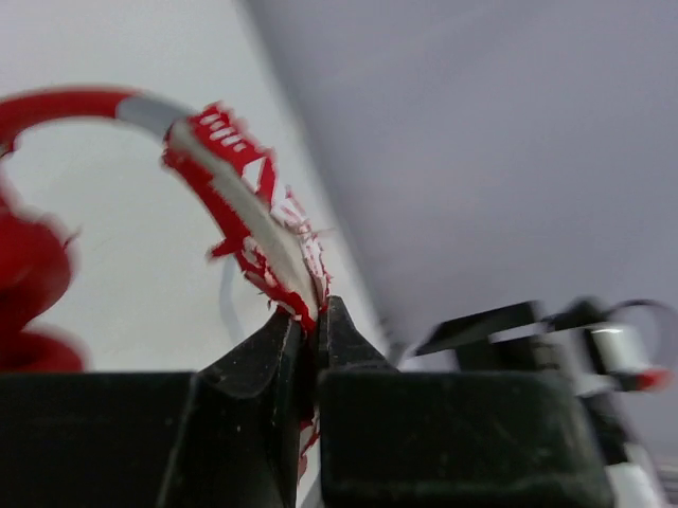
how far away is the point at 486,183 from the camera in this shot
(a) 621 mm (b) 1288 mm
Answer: (a)
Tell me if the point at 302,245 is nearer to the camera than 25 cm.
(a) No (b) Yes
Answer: (b)
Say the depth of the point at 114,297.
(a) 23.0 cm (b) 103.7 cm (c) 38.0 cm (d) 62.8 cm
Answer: (c)
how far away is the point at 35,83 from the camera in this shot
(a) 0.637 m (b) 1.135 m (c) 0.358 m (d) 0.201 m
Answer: (c)
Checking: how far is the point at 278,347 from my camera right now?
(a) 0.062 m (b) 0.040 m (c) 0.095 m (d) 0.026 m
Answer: (c)
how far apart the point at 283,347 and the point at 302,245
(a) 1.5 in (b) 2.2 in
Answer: (a)
